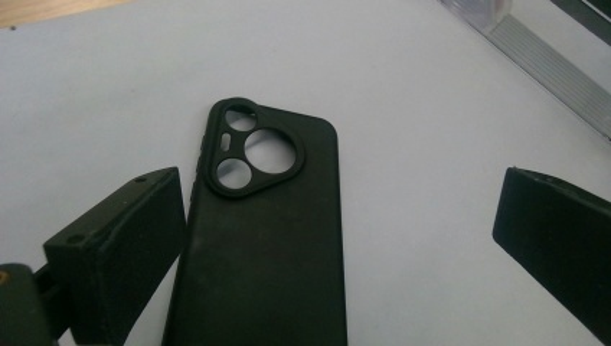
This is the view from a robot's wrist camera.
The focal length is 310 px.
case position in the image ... (267, 244)
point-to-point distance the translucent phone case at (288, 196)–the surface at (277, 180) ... not in the image
